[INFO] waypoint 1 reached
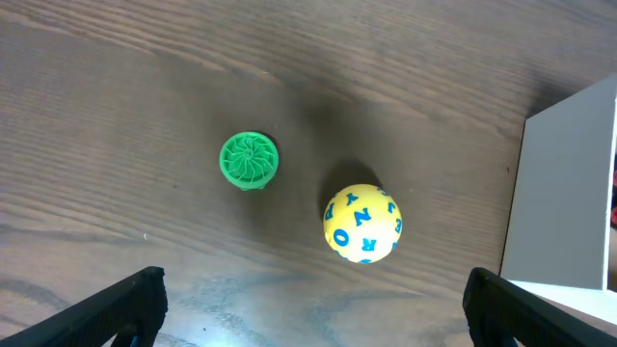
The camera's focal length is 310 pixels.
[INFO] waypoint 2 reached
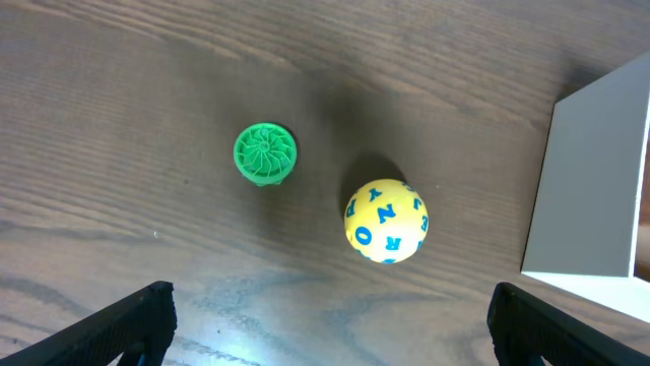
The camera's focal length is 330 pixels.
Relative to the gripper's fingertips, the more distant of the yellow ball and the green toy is the green toy.
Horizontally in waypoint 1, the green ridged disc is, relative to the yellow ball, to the left.
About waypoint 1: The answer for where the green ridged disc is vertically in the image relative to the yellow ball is up.
